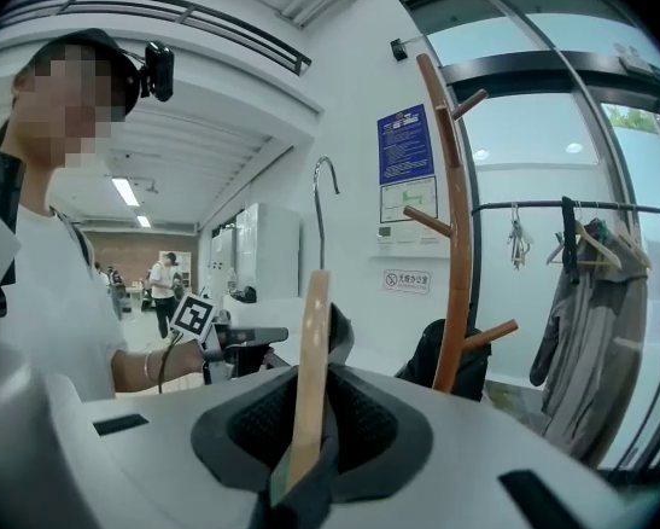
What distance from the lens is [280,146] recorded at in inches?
66.25

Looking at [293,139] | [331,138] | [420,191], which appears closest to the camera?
[420,191]

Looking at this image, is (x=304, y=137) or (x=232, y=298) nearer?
(x=232, y=298)

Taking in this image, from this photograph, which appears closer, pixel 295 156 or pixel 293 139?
pixel 293 139

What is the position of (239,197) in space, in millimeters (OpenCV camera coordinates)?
(-1467, -1114, 2709)

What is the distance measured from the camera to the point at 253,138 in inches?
67.30

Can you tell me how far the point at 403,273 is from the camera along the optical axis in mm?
912

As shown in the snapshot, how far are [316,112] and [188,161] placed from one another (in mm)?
1859

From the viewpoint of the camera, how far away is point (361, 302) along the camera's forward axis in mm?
1076

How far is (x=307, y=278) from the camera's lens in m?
1.374

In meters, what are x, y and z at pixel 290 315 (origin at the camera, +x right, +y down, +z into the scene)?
(-0.282, 0.365, 1.248)

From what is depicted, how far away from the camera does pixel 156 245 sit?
3.777 m

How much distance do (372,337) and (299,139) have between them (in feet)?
5.489

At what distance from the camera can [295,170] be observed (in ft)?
5.205

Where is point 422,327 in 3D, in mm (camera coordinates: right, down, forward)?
(464, 309, 829)

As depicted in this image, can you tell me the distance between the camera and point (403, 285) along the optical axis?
0.910 metres

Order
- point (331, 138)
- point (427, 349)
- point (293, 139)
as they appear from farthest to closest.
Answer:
point (293, 139), point (331, 138), point (427, 349)

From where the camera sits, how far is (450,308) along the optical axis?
24.9cm

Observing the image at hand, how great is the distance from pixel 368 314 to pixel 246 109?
5.385 ft

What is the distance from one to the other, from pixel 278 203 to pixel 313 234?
66.9 cm

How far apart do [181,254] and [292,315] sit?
492.0 centimetres

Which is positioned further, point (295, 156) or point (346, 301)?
point (295, 156)

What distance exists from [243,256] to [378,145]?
47.51 inches
